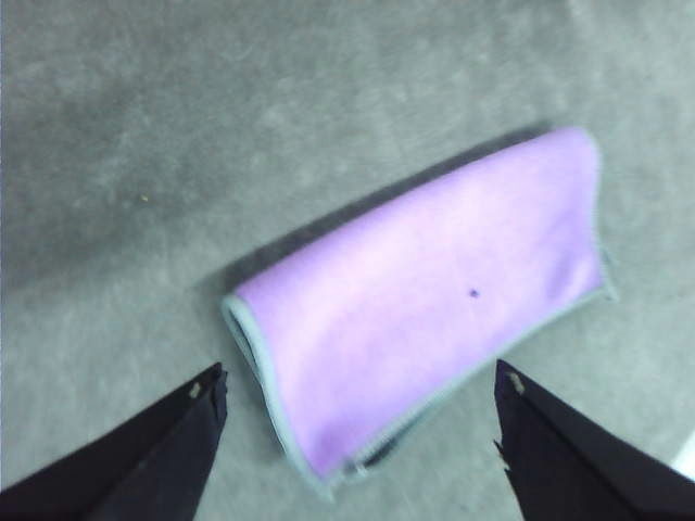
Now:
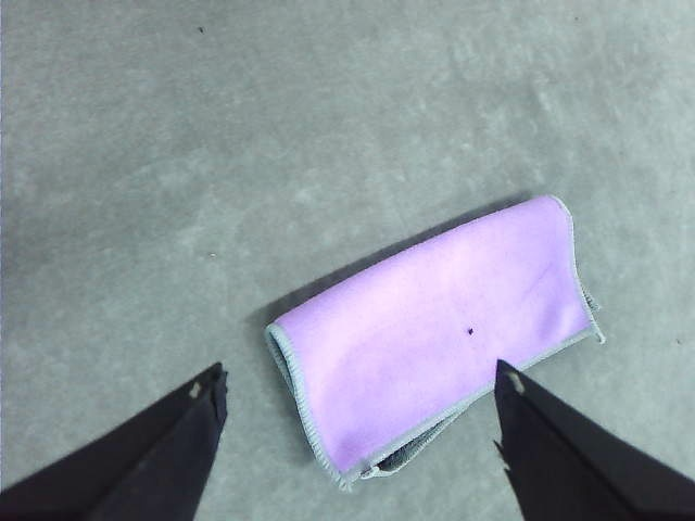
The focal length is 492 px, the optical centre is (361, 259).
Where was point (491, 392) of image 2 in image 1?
[490, 360]
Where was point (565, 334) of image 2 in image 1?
[575, 294]
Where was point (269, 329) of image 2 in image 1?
[228, 303]
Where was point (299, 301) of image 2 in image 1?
[267, 262]
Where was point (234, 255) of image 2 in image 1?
[176, 199]
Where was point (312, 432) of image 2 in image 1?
[283, 428]
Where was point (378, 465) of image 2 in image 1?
[364, 462]
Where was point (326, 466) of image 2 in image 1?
[300, 466]
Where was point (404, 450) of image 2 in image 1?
[394, 439]
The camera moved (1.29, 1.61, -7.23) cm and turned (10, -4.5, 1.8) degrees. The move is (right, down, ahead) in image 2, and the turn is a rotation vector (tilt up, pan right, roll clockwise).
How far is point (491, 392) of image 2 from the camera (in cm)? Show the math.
In image 1: (490, 360)
Lens distortion: small
Corrected for the turn = (490, 360) rotated by (-10, 4.5, -1.8) degrees = (545, 453)
Parallax in y = 453 − 392 = 61 px
Pixels from centre = 453 − 259 = 194 px
Depth = (focal length × move down − pixels from centre × move ahead) ÷ parallax = (492 × 1.61 − 194 × (-7.23)) ÷ 61 = (792.12 − (-1402.62)) ÷ 61 = 2194.74 ÷ 61 = 36.0 cm
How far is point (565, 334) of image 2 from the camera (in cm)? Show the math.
In image 1: (575, 294)
Lens distortion: small
Corrected for the turn = (575, 294) rotated by (-10, 4.5, -1.8) degrees = (632, 378)
Parallax in x = 632 − 565 = 67 px
Pixels from centre = 632 − 361 = 271 px
Depth = (focal length × move right − pixels from centre × move ahead) ÷ parallax = (492 × 1.29 − 271 × (-7.23)) ÷ 67 = (634.68 − (-1959.33)) ÷ 67 = 2594.01 ÷ 67 = 38.7 cm
